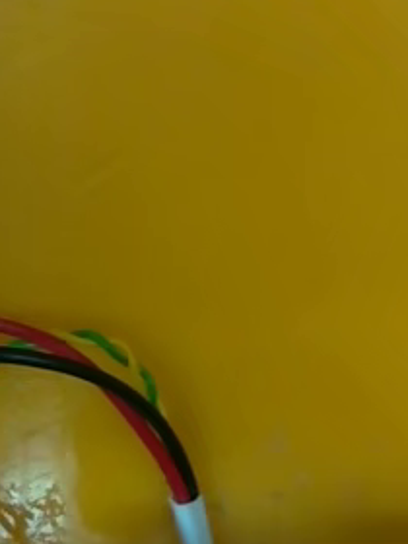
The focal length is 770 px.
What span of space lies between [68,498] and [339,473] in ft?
0.132

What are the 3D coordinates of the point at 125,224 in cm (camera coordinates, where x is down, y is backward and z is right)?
(-0.6, -10.2, -1.0)

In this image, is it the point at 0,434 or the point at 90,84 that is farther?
the point at 0,434

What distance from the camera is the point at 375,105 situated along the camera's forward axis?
0.305 ft

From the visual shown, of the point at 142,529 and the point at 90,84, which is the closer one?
the point at 90,84

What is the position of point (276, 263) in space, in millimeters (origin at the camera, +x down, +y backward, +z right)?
(-1, -102, 10)

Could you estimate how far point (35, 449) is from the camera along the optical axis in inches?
4.59

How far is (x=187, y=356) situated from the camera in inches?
4.27

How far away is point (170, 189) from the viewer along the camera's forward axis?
0.100 meters

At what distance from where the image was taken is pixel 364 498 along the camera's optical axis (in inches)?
4.48

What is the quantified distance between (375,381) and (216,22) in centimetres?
5.3

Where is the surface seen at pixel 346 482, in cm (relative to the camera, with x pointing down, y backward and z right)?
(3.0, -11.3, 2.1)

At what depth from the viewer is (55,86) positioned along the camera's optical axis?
97mm

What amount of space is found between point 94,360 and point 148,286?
0.045ft

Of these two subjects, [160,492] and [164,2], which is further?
[160,492]

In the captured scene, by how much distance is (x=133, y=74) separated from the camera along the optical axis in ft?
0.311

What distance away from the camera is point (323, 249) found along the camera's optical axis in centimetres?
10.1

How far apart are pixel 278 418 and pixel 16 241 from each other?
0.044 metres

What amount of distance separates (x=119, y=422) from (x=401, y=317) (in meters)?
0.043

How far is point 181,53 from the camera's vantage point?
9.3cm

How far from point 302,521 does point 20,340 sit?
0.049m
